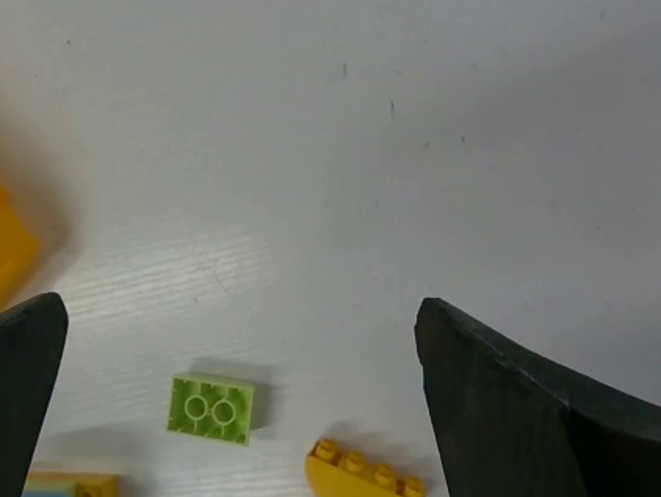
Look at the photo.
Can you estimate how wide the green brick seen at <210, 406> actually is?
~3.1 cm

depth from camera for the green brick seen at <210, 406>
~34.2 cm

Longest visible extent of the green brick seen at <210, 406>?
~4.5 cm

